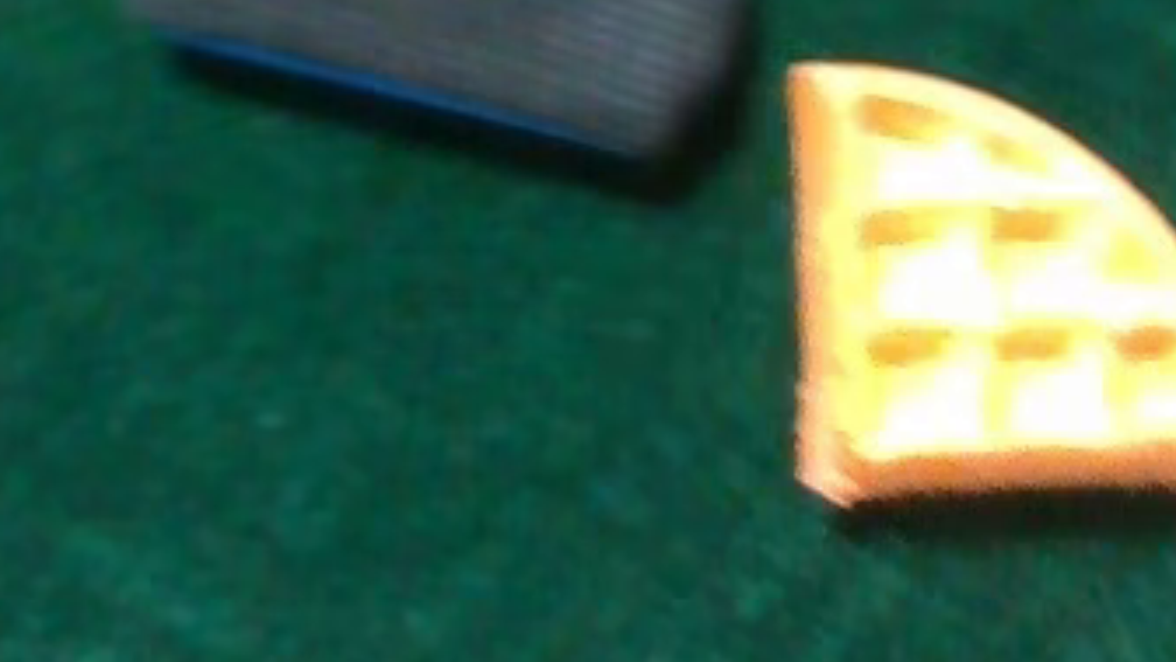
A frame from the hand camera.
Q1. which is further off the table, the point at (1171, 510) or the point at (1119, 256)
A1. The point at (1119, 256) is higher.

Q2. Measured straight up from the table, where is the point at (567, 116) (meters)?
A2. Its height is 0.021 m.

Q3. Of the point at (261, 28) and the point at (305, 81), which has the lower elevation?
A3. The point at (305, 81) is lower.

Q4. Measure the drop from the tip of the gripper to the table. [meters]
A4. The tips are 0.308 m up.

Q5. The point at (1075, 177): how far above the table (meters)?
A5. It's 0.037 m up.

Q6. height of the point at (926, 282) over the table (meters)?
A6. It's 0.031 m up.

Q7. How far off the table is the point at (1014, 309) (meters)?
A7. Its height is 0.034 m.

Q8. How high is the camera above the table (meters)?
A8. It's 0.431 m up.

